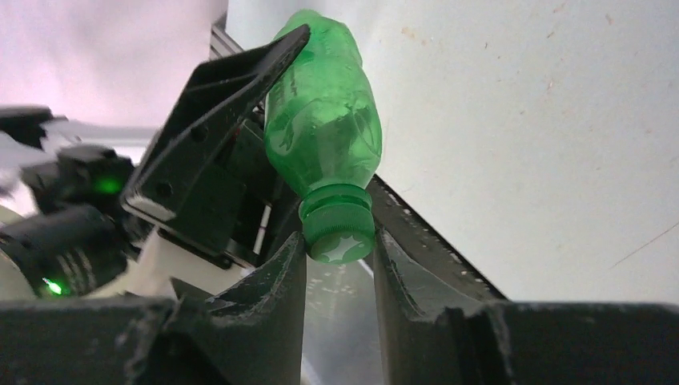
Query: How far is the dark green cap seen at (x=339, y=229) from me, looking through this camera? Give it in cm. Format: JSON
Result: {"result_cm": 13.4}
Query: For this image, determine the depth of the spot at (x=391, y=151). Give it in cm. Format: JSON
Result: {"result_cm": 42.0}
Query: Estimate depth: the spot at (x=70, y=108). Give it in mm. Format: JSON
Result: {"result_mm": 613}
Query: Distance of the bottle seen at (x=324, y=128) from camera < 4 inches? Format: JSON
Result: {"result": false}
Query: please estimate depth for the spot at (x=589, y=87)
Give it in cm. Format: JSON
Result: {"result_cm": 26.1}
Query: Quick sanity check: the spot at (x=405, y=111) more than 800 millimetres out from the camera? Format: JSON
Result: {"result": false}
